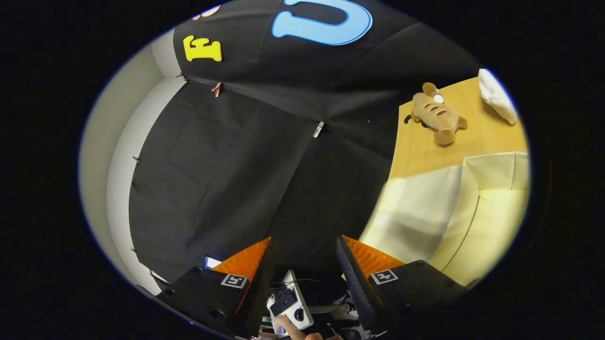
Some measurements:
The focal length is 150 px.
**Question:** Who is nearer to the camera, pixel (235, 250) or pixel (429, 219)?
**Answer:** Going with pixel (429, 219).

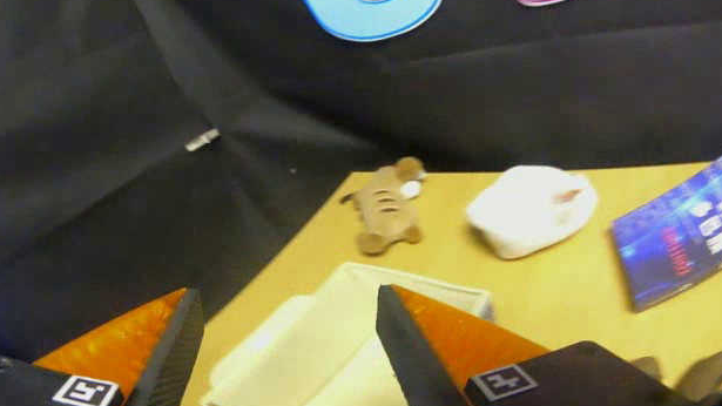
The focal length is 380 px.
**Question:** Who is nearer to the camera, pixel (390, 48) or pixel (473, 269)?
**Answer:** Going with pixel (473, 269).

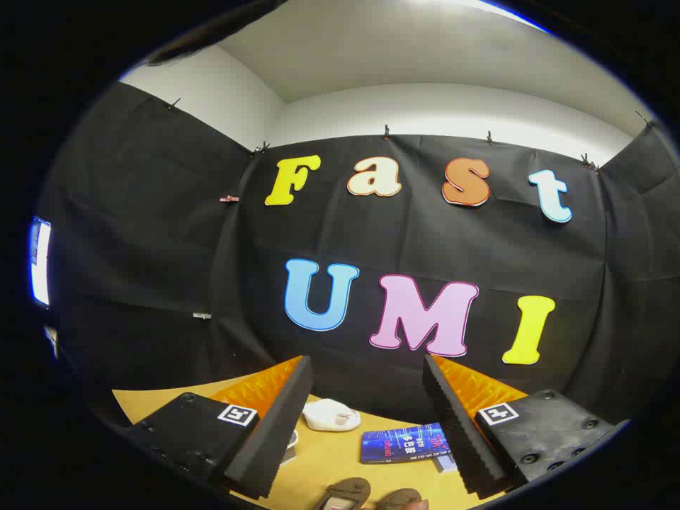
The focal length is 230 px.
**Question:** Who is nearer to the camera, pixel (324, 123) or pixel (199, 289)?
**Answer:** Going with pixel (199, 289).

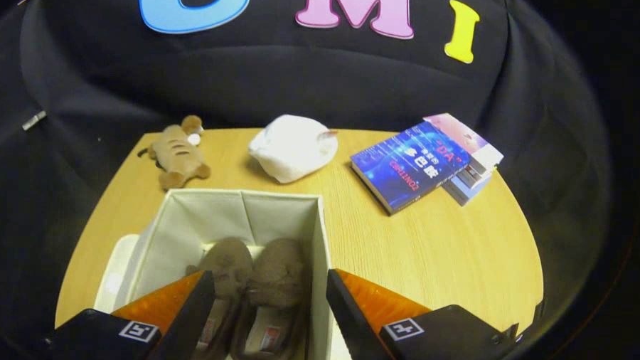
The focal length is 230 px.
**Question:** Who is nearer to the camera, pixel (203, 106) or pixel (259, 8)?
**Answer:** Going with pixel (259, 8).

